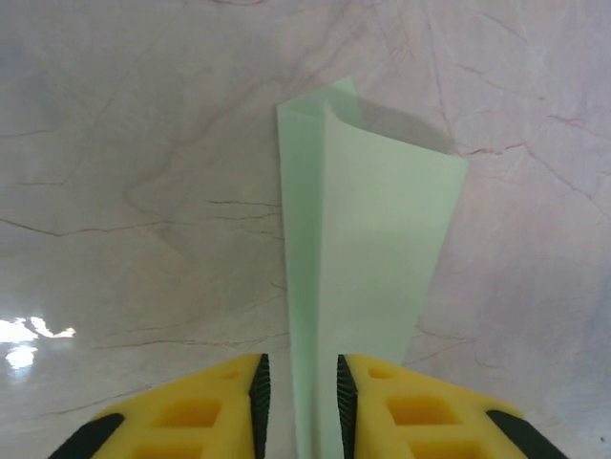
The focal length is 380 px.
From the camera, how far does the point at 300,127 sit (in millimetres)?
104

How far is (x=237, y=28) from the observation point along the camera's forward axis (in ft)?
0.297

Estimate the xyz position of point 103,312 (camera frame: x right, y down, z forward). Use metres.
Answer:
(-0.051, 0.021, 0.097)

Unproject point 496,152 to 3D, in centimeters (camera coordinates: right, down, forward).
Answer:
(7.4, -2.9, 13.9)

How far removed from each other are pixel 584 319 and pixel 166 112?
23.4 centimetres

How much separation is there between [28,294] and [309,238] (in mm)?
74

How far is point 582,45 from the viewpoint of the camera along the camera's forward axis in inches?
5.60

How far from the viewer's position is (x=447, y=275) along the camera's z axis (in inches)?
5.80

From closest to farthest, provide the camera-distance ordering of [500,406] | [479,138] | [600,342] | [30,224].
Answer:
1. [500,406]
2. [30,224]
3. [479,138]
4. [600,342]

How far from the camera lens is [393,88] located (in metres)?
0.113

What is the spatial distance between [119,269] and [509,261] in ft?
0.498

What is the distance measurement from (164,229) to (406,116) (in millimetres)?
80

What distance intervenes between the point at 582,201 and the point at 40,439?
0.224 metres

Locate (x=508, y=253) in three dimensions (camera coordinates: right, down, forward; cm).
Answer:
(8.9, 1.0, 16.0)

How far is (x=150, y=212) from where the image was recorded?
0.094m

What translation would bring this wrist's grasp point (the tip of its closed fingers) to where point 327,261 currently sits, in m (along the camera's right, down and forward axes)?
(0.008, -0.025, 0.027)

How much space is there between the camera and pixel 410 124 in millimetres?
120

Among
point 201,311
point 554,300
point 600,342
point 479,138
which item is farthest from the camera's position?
point 600,342

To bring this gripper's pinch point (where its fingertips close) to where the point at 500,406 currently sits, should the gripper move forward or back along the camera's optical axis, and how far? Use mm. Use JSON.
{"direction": "back", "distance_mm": 29}

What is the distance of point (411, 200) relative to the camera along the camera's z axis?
0.127m

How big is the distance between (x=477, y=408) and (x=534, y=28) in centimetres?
13.2

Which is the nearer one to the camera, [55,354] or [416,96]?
[55,354]

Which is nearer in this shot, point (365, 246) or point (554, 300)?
point (365, 246)

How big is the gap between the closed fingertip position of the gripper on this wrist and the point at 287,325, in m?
0.030

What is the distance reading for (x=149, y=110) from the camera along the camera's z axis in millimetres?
88

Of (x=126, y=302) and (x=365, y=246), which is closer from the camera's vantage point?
(x=126, y=302)

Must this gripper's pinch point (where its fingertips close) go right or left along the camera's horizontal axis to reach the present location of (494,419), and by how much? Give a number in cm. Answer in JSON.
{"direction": "right", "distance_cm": 3.0}
